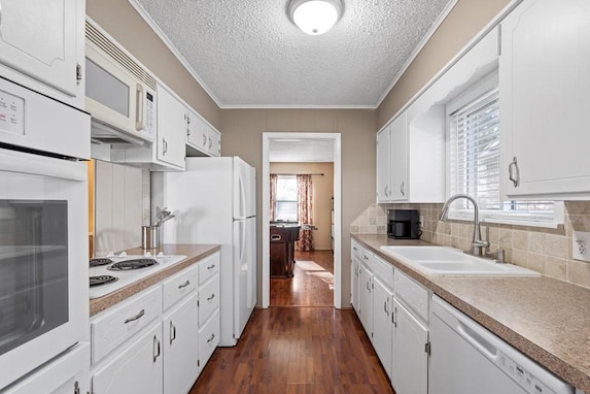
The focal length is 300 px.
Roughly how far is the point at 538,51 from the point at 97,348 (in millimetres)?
1880

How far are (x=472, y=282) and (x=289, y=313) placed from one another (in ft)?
8.19

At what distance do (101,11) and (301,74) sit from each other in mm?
1606

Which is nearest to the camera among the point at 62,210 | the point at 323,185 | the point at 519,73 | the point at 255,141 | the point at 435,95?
the point at 62,210

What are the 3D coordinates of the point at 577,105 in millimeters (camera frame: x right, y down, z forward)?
(857, -276, 887)

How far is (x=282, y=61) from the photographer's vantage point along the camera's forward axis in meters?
2.54

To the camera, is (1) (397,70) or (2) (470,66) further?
(1) (397,70)

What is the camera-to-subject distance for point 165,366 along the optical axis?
1592 millimetres

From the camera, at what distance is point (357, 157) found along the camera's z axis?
3.59 m

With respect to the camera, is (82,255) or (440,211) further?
(440,211)

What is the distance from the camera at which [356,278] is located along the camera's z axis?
10.4 ft

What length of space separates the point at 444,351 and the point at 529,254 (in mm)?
690

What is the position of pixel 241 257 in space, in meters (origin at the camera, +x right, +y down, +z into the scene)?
(-0.50, 0.57, 2.81)

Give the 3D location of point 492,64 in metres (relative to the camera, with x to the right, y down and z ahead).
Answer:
(0.98, -0.65, 1.46)

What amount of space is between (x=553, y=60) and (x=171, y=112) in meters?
2.23

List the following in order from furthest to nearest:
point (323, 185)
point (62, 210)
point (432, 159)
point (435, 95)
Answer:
point (323, 185) → point (432, 159) → point (435, 95) → point (62, 210)

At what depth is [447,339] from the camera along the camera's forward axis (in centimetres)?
118

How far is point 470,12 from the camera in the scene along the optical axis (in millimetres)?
1597

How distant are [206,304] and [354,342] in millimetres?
1364

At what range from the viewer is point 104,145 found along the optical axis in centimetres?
192

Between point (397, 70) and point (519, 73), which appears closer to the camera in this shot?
point (519, 73)

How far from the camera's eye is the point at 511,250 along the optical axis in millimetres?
1589

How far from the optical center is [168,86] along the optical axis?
2.30 meters
